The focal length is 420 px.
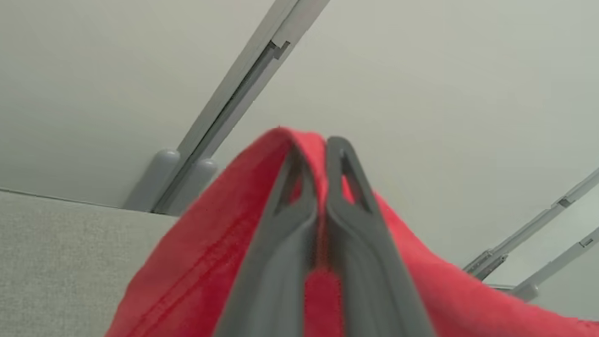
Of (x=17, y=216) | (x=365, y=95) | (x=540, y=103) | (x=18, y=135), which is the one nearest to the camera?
(x=17, y=216)

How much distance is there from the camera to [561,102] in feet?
2.80

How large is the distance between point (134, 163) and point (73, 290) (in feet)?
1.22

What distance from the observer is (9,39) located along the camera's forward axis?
0.51 meters

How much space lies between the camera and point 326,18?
1.936 feet

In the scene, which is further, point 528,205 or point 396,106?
point 528,205

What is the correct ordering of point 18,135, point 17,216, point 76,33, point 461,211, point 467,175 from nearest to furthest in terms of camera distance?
point 17,216 → point 76,33 → point 18,135 → point 467,175 → point 461,211

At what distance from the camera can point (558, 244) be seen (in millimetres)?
1324

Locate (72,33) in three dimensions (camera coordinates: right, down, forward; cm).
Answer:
(-28.6, -17.0, 52.1)

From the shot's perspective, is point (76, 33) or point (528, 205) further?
point (528, 205)

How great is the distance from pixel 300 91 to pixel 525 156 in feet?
2.05

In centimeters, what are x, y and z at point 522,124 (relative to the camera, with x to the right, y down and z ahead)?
(49.4, -9.5, 87.7)

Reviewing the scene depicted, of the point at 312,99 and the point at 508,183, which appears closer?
the point at 312,99

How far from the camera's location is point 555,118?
35.00 inches

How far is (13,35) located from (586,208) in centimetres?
144.6

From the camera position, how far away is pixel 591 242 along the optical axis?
130.5cm

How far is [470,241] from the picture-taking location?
1191 mm

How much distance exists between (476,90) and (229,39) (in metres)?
0.48

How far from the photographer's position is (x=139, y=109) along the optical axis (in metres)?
0.62

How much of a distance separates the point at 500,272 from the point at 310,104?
104.4 centimetres

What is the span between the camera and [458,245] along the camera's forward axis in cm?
118.6

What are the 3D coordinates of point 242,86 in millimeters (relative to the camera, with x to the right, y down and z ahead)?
(-89, -127, 643)

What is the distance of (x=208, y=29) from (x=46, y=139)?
11.35 inches
